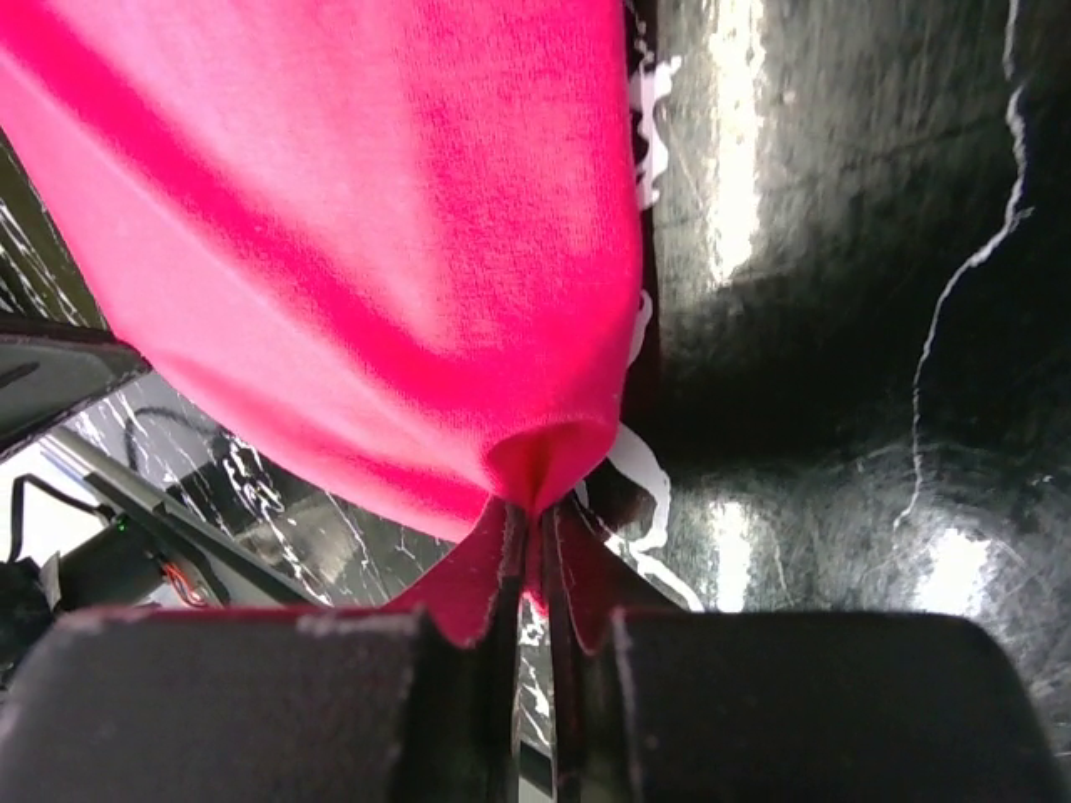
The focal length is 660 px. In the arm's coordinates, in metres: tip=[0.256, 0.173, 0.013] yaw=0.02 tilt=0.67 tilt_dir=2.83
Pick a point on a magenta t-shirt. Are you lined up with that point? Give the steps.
Magenta t-shirt: pixel (367, 233)
Spot straight below the gripper: (552, 477)
Error right in the image: about -0.035 m
Error up in the image: about 0.056 m
Image right, in the arm's axes = (cos(yaw), sin(yaw)) = (cos(0.02), sin(0.02)) = (1.000, 0.020)
Image up, in the arm's axes = (-sin(yaw), cos(yaw)) = (-0.020, 1.000)
Move = error right * image right + error up * image up = -0.035 * (1.000, 0.020) + 0.056 * (-0.020, 1.000) = (-0.036, 0.055) m
Target = tip + move = (0.256, 0.173) + (-0.036, 0.055) = (0.220, 0.228) m
Distance to move = sqrt((-0.036)^2 + 0.055^2) = 0.066 m
Lined up (within 0.02 m)? 0.066 >= 0.02, so no
